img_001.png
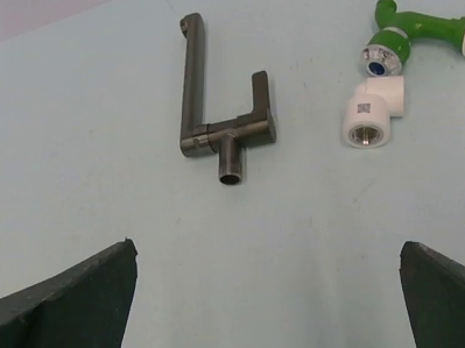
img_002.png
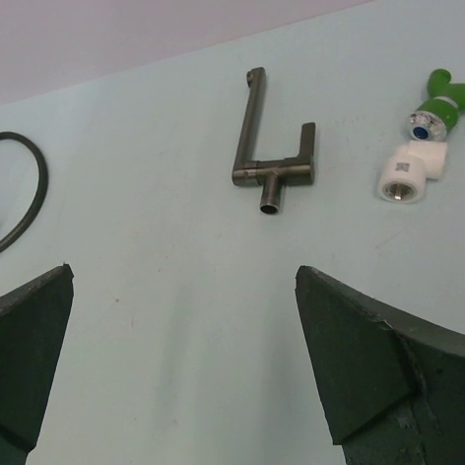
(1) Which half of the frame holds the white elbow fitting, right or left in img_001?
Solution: right
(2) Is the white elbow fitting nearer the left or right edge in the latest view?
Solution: right
